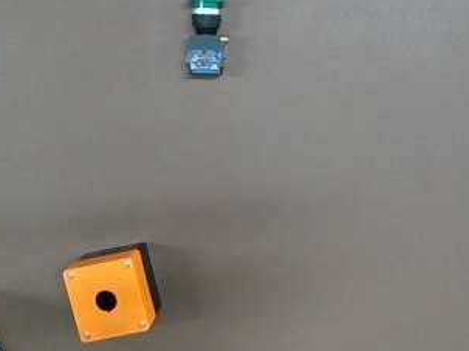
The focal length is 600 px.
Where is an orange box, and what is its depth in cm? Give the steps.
Pixel: (115, 300)
Endpoints: (102, 251), (123, 334)
Size in the image = sqrt((123 - 102)**2 + (334 - 251)**2) = 86 px
True size ~ 8.6 cm
Depth = focal length * true size / size in the image = 600 * 8.6 / 86 = 60.0 cm
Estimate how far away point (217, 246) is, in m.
0.653
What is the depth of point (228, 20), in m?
0.618
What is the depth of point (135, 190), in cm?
64.5
